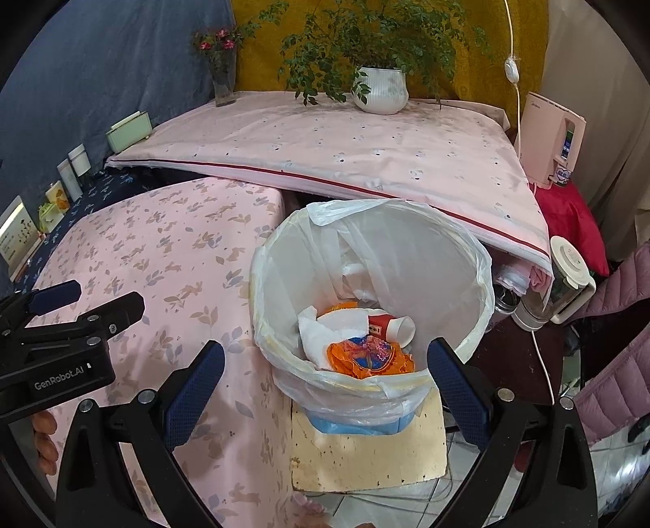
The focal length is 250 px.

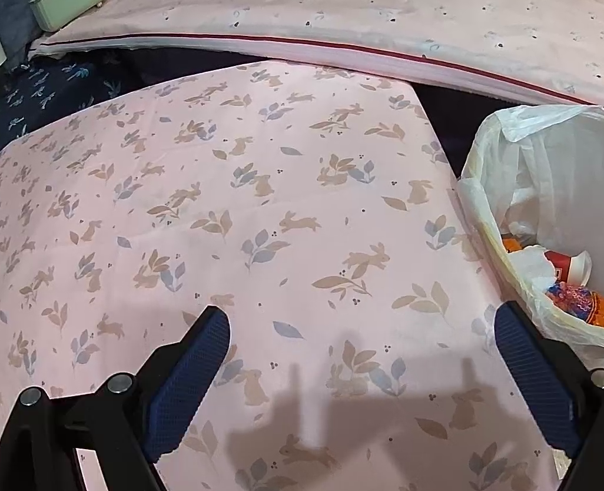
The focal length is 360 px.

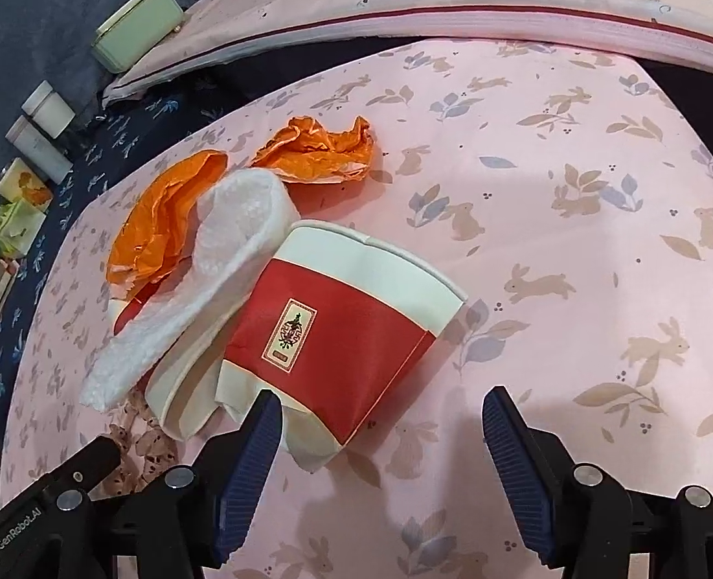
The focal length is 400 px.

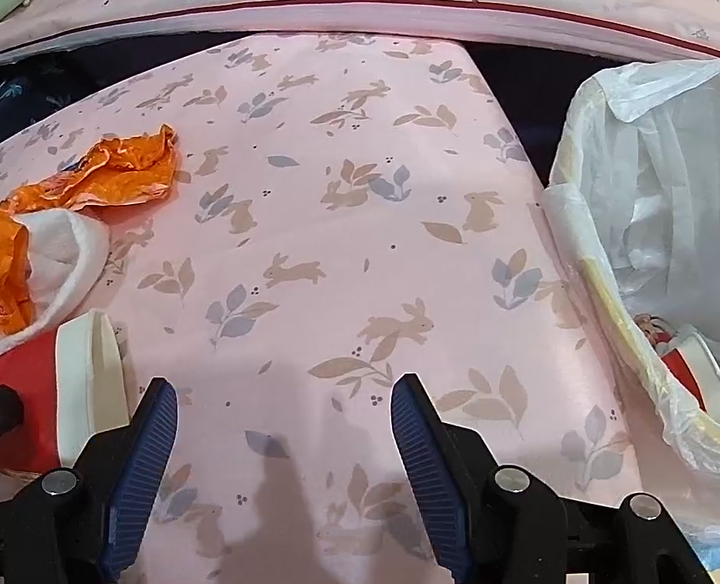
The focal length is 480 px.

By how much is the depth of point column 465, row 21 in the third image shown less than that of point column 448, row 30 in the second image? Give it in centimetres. 7.0 cm
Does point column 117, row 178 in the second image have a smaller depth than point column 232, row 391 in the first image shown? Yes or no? no
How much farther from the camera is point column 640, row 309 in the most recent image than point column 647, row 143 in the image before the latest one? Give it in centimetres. 22.4 cm
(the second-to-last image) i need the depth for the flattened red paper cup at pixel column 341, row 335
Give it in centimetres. 14.1 cm
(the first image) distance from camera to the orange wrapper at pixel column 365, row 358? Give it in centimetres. 30.8 cm
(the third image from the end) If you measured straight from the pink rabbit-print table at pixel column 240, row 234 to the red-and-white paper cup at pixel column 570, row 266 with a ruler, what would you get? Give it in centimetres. 35.2 cm
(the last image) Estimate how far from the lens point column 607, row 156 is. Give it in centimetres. 24.3 cm
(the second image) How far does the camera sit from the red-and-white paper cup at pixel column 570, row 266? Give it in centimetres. 32.7 cm
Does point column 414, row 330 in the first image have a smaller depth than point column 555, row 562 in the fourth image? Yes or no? no
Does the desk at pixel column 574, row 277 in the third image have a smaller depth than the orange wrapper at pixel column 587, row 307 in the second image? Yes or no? yes
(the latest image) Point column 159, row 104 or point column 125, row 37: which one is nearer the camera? point column 159, row 104
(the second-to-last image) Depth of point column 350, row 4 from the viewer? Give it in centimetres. 30.2 cm
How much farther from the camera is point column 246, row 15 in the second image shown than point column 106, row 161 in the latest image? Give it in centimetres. 15.0 cm
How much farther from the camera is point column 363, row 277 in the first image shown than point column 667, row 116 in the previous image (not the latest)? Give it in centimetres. 23.8 cm
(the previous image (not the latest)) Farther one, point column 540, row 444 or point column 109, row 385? point column 109, row 385
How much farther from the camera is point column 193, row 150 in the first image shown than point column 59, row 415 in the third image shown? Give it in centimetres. 18.1 cm
